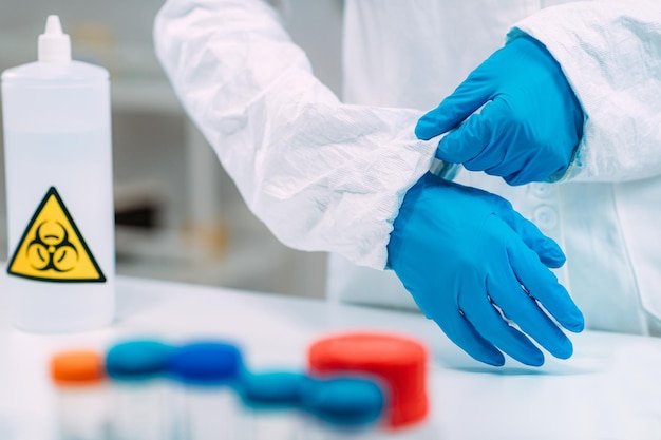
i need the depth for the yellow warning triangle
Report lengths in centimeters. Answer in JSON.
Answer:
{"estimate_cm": 100.2}
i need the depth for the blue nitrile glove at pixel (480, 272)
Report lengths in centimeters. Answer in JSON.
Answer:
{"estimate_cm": 90.6}
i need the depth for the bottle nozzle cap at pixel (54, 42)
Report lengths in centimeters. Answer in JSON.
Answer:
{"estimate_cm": 100.7}
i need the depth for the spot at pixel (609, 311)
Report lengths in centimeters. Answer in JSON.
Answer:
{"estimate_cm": 105.2}
